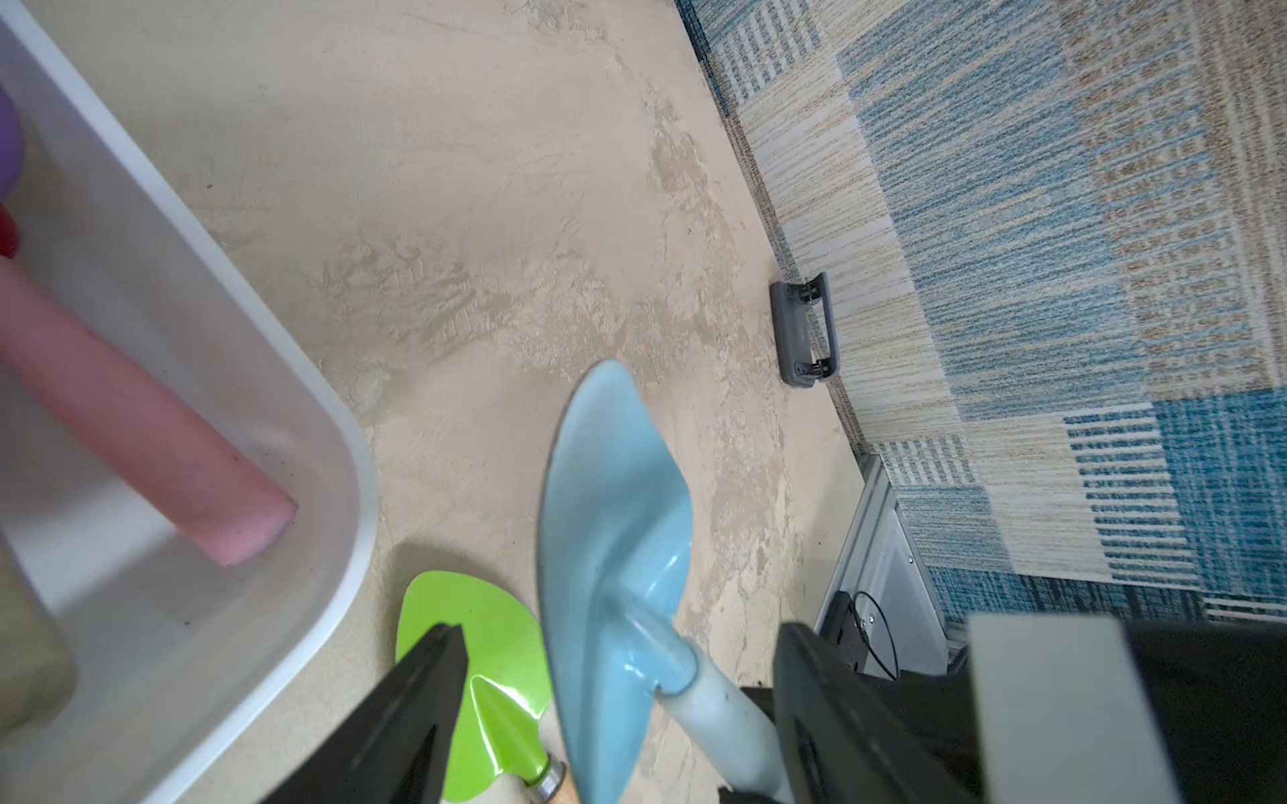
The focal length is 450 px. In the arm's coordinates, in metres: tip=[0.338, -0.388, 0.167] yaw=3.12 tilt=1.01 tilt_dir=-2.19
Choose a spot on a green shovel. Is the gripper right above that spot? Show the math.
Green shovel: pixel (507, 679)
Where the gripper would land: (409, 592)
Offset right in the picture ≈ 0.050 m
Offset up in the picture ≈ -0.039 m
Picture right, in the arm's axes = (cos(yaw), sin(yaw)) = (cos(3.12), sin(3.12)) = (-1.000, 0.022)
Picture up, in the arm's axes = (-sin(yaw), cos(yaw)) = (-0.022, -1.000)
Move = offset right × picture right + offset up × picture up = 0.050 × (-1.000, 0.022) + (-0.039) × (-0.022, -1.000) = (-0.049, 0.040) m
Target = tip + move = (0.338, -0.388) + (-0.049, 0.040) = (0.289, -0.348) m
Length of the move = √((-0.049)² + 0.040²) = 0.063 m
Lined up (within 0.02 m)? 0.063 ≥ 0.02, so no
